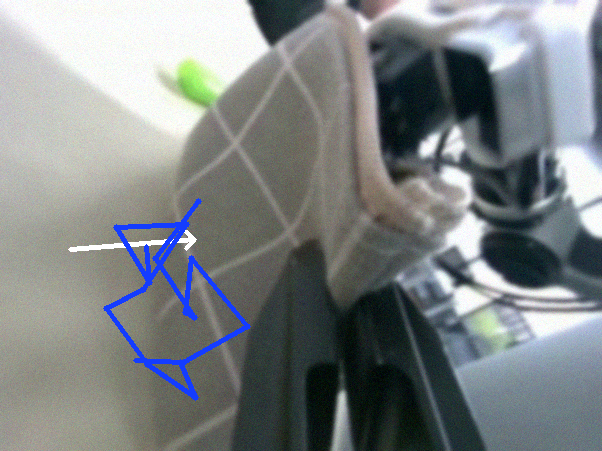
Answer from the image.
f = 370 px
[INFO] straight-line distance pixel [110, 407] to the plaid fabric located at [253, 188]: 8 centimetres
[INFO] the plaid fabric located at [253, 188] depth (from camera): 12 centimetres
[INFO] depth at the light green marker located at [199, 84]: 27 centimetres
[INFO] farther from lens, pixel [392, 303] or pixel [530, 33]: Pixel [530, 33]
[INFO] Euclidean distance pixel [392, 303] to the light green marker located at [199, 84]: 25 centimetres
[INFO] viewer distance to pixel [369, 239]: 6 centimetres
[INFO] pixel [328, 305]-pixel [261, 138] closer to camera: Pixel [328, 305]
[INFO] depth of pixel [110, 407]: 11 centimetres
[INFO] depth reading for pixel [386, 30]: 16 centimetres
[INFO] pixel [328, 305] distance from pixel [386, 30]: 14 centimetres
